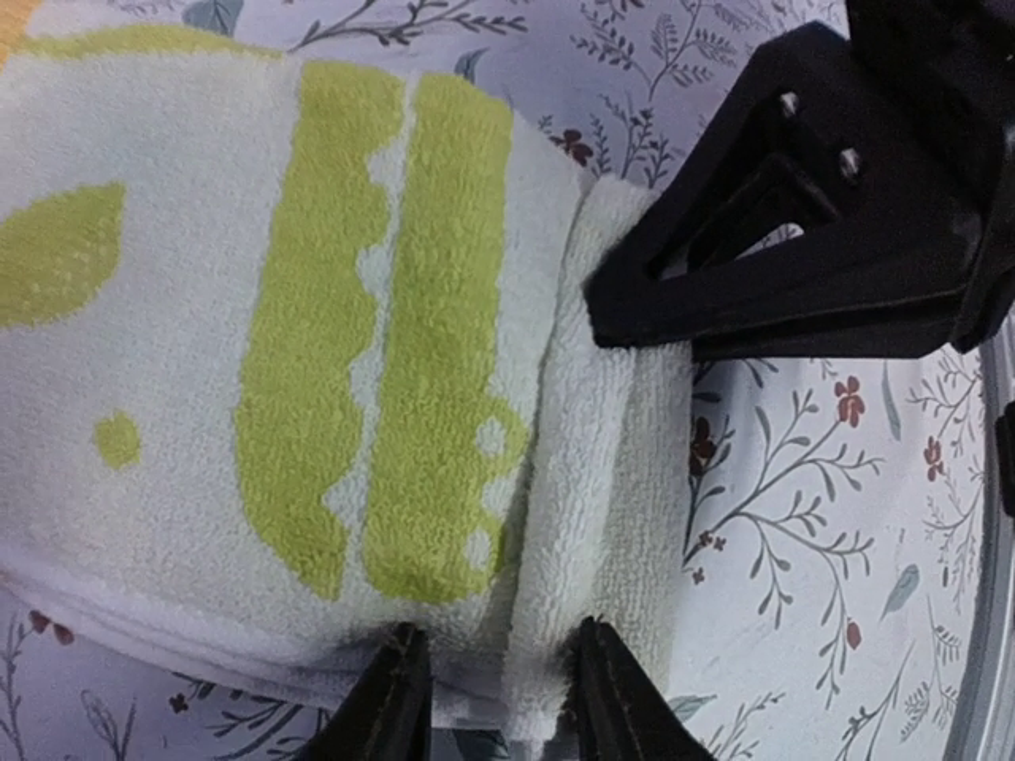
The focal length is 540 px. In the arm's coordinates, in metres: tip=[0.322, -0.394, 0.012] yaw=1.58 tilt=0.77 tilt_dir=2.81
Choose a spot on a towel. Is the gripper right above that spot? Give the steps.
Towel: pixel (314, 411)
Going straight down, the gripper lands at: (504, 646)
Error right in the image: about -0.037 m
Error up in the image: about 0.043 m
Image right, in the arm's axes = (cos(yaw), sin(yaw)) = (cos(1.58), sin(1.58)) = (-0.009, 1.000)
Image up, in the arm's axes = (-sin(yaw), cos(yaw)) = (-1.000, -0.009)
Move = error right * image right + error up * image up = -0.037 * (-0.009, 1.000) + 0.043 * (-1.000, -0.009) = (-0.043, -0.037) m
Target = tip + move = (0.322, -0.394) + (-0.043, -0.037) = (0.279, -0.431) m
Length of the move = sqrt((-0.043)^2 + (-0.037)^2) = 0.057 m
Lined up (within 0.02 m)? 0.057 >= 0.02, so no
